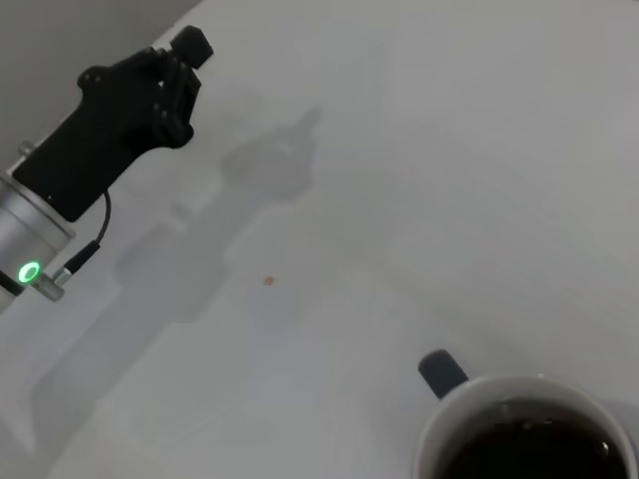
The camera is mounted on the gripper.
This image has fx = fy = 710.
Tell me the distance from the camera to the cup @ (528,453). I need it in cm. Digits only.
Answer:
33.5
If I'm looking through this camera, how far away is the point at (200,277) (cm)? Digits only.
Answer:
49.1
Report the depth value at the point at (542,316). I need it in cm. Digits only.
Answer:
37.7
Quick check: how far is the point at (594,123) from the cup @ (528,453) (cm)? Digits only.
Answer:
21.4
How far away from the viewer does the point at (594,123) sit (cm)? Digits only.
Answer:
44.0
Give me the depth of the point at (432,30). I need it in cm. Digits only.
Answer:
55.4
